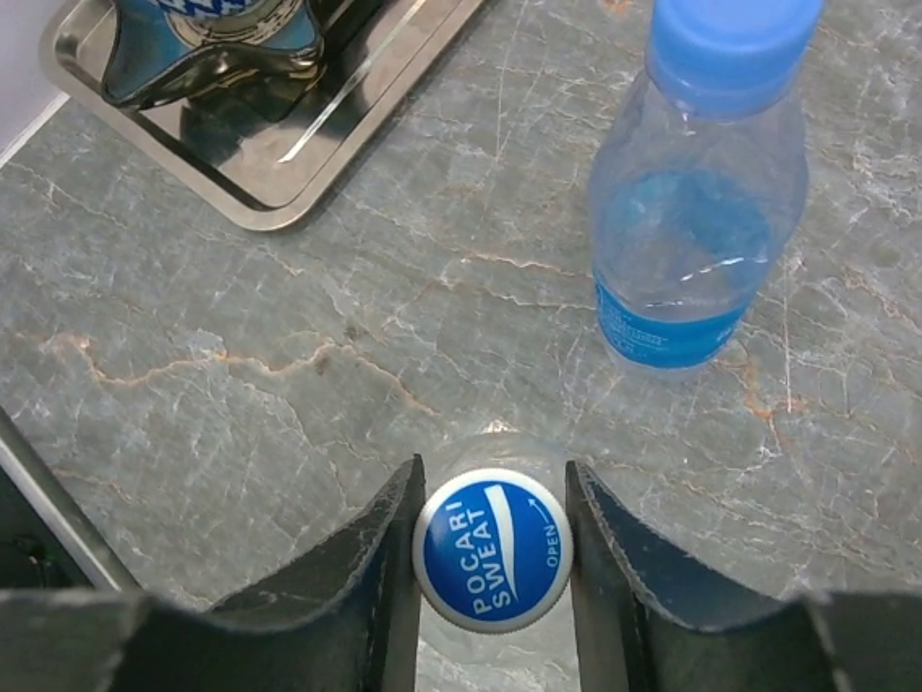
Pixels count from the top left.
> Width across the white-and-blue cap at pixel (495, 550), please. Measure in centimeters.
I'd say 2.9cm.
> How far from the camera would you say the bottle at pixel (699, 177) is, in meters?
Looks like 0.158m.
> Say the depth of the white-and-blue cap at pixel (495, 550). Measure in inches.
Looks like 4.6in.
